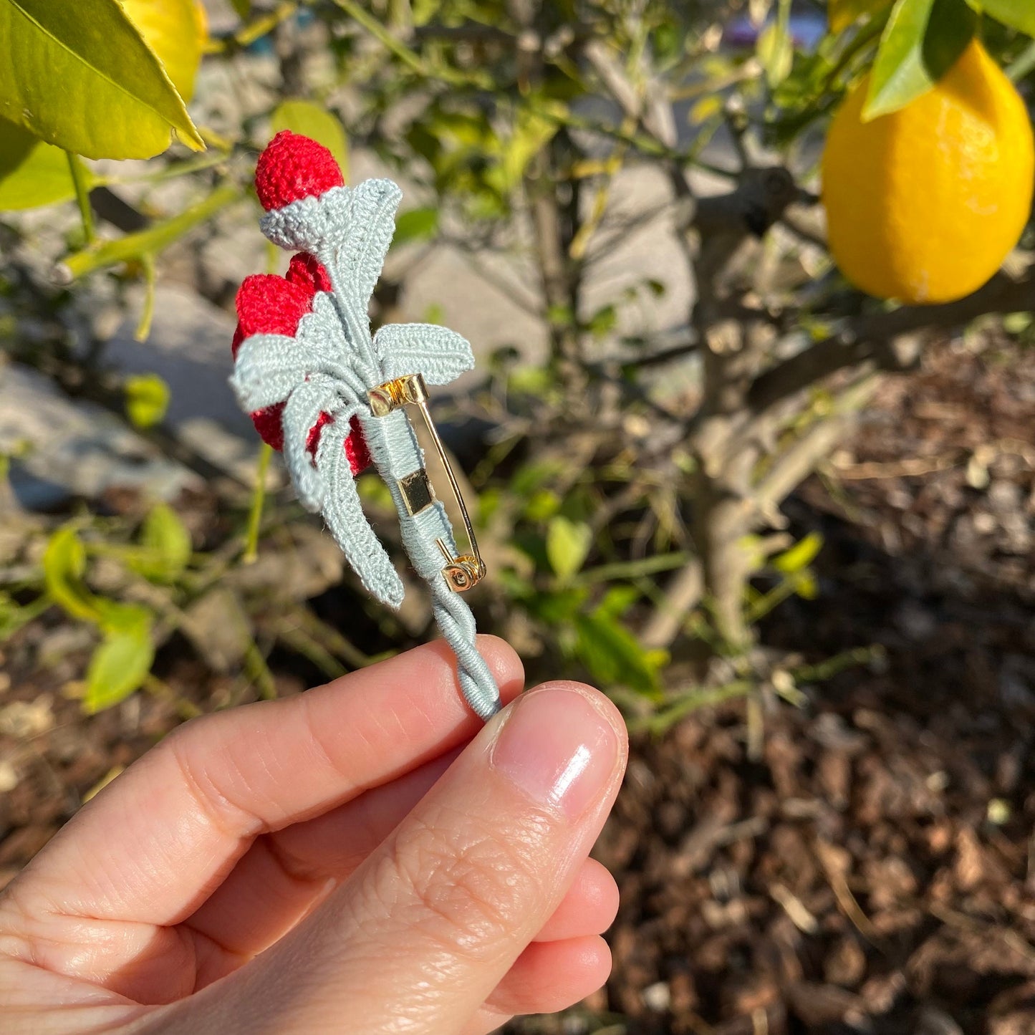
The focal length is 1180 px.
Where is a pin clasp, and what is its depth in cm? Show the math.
Position in the image: (418, 397)
Edge pixels: (395, 378), (472, 585)
Size in the image = √((472 - 395)² + (585 - 378)²) = 221 px
Actual size ≈ 2.7 cm
Depth = focal length × actual size / size in the image = 1180 × 2.7 / 221 = 14.4 cm
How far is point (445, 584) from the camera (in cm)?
15.2
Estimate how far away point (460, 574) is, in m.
0.154
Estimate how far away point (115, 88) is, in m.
0.122
